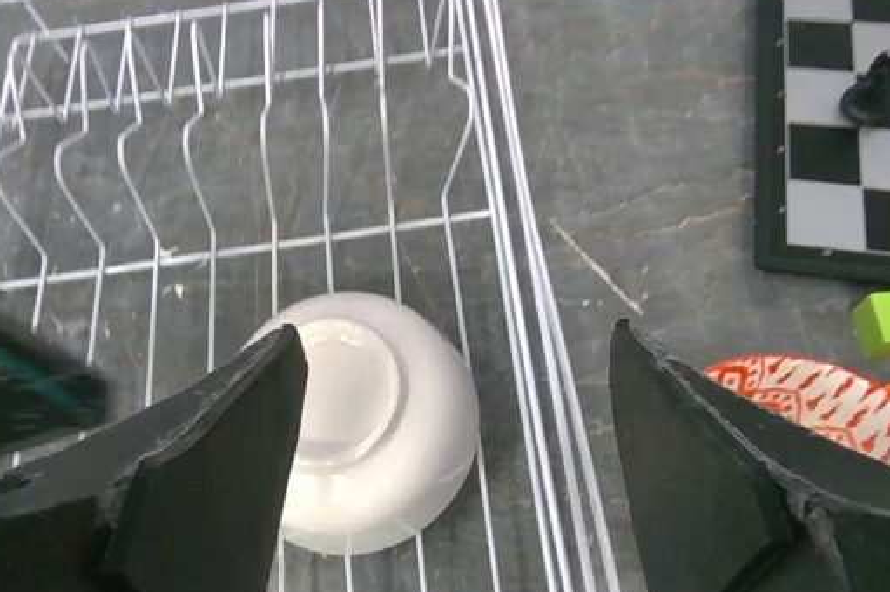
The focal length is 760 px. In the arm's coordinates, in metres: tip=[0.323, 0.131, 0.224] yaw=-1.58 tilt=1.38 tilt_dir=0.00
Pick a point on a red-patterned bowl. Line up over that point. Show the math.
Red-patterned bowl: pixel (812, 390)
Where the gripper would land: (500, 516)
Error right in the image ≈ 0.127 m
Error up in the image ≈ 0.037 m
Image right, in the arm's axes = (cos(yaw), sin(yaw)) = (cos(-1.58), sin(-1.58)) = (-0.009, -1.000)
Image up, in the arm's axes = (-sin(yaw), cos(yaw)) = (1.000, -0.009)
Move = error right * image right + error up * image up = 0.127 * (-0.009, -1.000) + 0.037 * (1.000, -0.009) = (0.036, -0.127) m
Target = tip + move = (0.323, 0.131) + (0.036, -0.127) = (0.359, 0.004) m
Distance to move = sqrt(0.036^2 + (-0.127)^2) = 0.132 m
Already lined up (within 0.02 m)? 0.132 >= 0.02, so no
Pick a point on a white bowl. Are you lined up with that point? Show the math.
White bowl: pixel (387, 437)
Where the gripper would land: (500, 516)
Error right in the image ≈ -0.038 m
Error up in the image ≈ 0.018 m
Image right, in the arm's axes = (cos(yaw), sin(yaw)) = (cos(-1.58), sin(-1.58)) = (-0.009, -1.000)
Image up, in the arm's axes = (-sin(yaw), cos(yaw)) = (1.000, -0.009)
Move = error right * image right + error up * image up = -0.038 * (-0.009, -1.000) + 0.018 * (1.000, -0.009) = (0.018, 0.038) m
Target = tip + move = (0.323, 0.131) + (0.018, 0.038) = (0.341, 0.169) m
Distance to move = sqrt(0.018^2 + 0.038^2) = 0.042 m
Lined up (within 0.02 m)? 0.042 >= 0.02, so no
